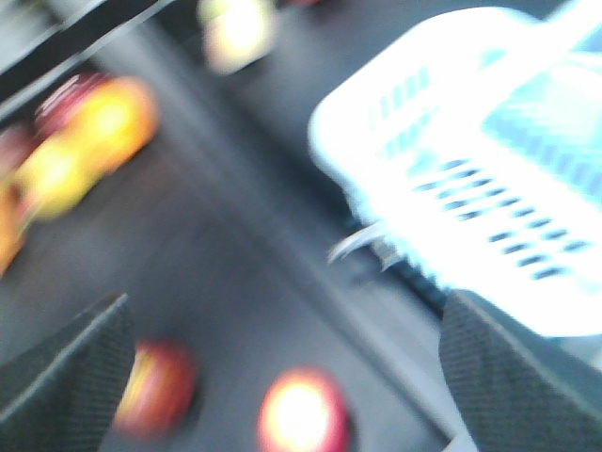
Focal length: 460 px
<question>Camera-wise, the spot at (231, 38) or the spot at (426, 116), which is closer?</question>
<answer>The spot at (426, 116)</answer>
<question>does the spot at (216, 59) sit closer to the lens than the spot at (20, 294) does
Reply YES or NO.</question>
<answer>NO</answer>
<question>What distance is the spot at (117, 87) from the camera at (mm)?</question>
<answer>671 millimetres</answer>
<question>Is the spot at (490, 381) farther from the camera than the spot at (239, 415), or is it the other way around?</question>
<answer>The spot at (239, 415)</answer>
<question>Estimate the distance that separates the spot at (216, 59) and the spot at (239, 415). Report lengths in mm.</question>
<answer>520 millimetres</answer>
